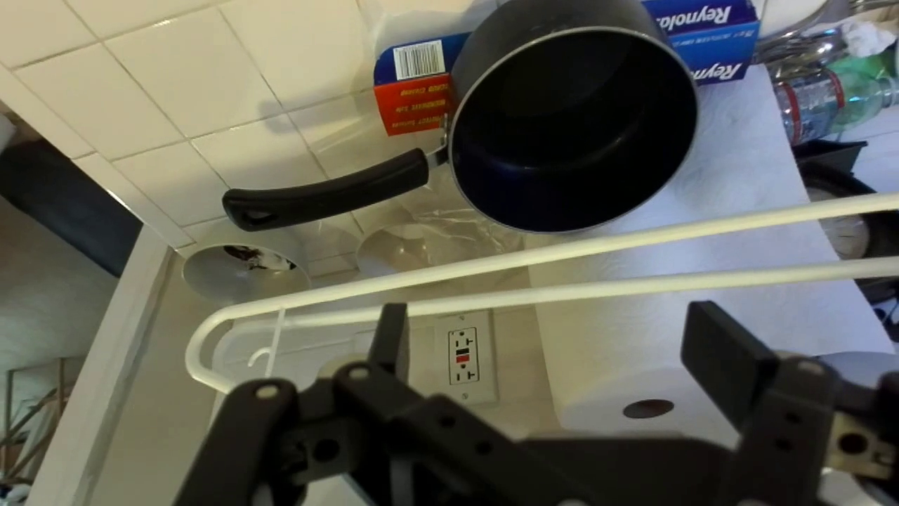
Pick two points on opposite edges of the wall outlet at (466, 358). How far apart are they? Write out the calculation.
True size ≈ 6.7 cm
Endpoints: (437, 361), (493, 356)
Size in pixels = √((493 − 437)² + (361 − 356)²) = 56 px
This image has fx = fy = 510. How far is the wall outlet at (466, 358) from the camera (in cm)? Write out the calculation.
Depth = focal length × true size ÷ size in pixels = 510 × 6.7 ÷ 56 = 61.0 cm
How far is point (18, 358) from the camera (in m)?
2.897
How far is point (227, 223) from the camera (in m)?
0.622
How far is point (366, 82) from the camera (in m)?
0.491
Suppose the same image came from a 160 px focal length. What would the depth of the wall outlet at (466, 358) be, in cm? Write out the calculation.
Depth = focal length × true size ÷ size in pixels = 160 × 6.7 ÷ 56 = 19.1 cm
